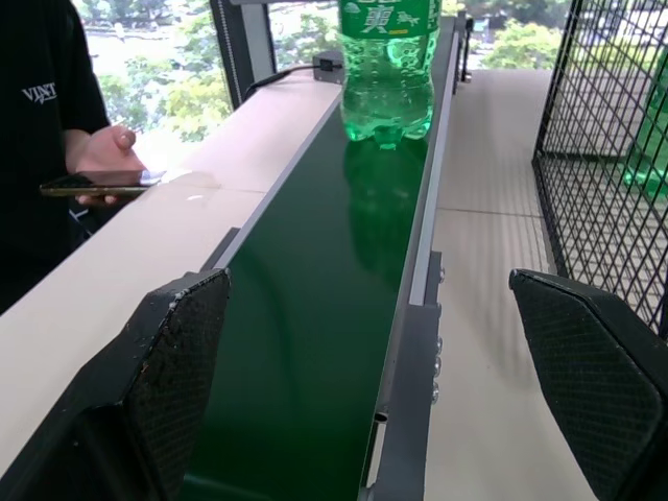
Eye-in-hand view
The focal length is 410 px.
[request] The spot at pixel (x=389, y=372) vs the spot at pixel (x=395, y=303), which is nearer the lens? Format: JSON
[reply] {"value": "spot at pixel (x=389, y=372)"}
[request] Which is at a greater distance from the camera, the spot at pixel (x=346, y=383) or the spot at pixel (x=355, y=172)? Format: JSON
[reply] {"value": "spot at pixel (x=355, y=172)"}
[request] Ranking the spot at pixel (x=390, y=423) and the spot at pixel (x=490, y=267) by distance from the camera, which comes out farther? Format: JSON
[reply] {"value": "spot at pixel (x=490, y=267)"}
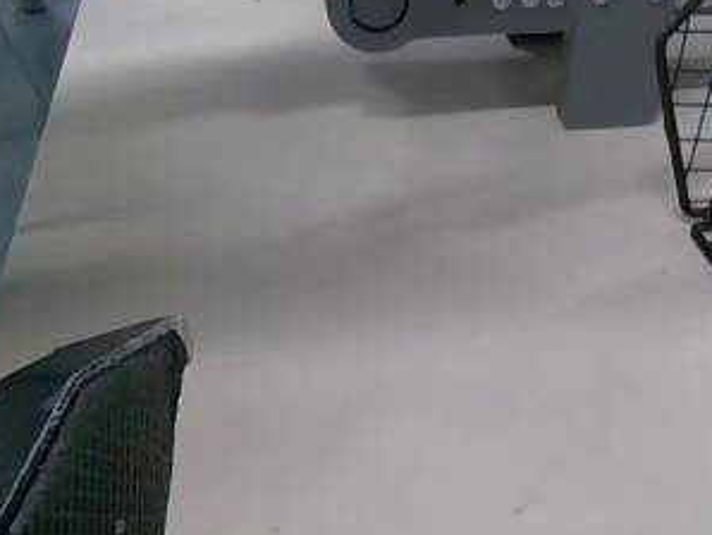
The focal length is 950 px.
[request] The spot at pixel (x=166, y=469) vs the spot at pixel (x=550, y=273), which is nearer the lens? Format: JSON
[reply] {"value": "spot at pixel (x=166, y=469)"}
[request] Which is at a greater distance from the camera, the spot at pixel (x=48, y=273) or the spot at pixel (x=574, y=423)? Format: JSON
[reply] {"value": "spot at pixel (x=48, y=273)"}
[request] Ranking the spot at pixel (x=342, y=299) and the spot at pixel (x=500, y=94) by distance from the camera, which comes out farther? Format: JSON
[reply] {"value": "spot at pixel (x=500, y=94)"}
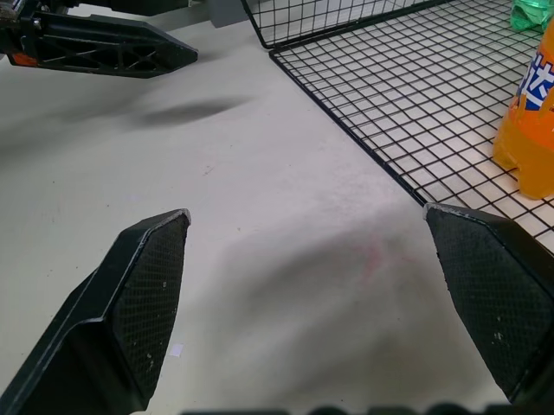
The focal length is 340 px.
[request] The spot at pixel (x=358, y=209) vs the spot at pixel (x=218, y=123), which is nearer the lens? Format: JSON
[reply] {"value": "spot at pixel (x=358, y=209)"}
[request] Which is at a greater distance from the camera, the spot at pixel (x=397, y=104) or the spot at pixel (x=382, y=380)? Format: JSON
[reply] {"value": "spot at pixel (x=397, y=104)"}
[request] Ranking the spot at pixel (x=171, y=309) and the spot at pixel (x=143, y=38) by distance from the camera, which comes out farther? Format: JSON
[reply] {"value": "spot at pixel (x=143, y=38)"}
